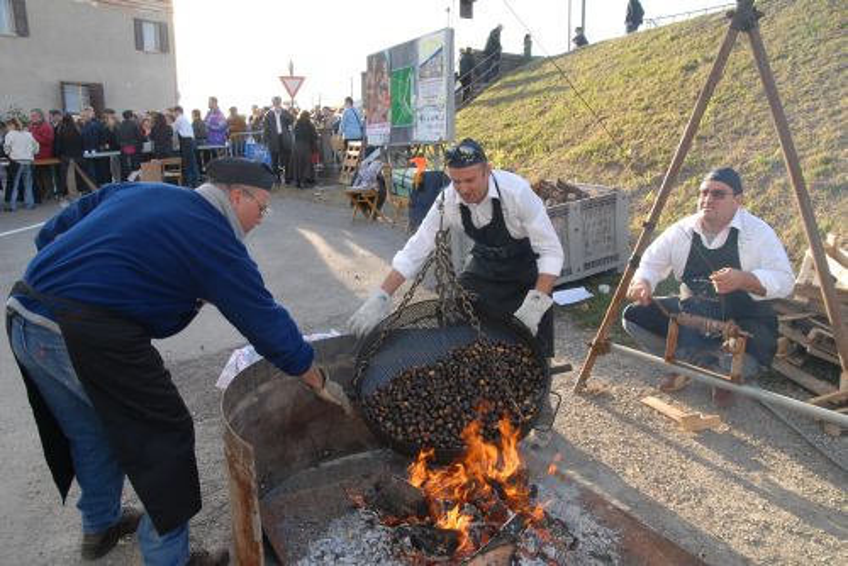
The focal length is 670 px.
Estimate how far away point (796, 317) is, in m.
4.830
